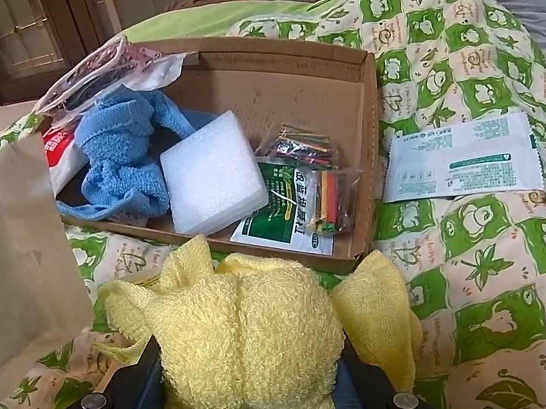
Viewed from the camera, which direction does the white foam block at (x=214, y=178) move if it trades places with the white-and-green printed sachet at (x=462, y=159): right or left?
right
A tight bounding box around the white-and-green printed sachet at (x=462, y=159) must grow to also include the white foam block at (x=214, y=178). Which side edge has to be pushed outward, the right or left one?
left
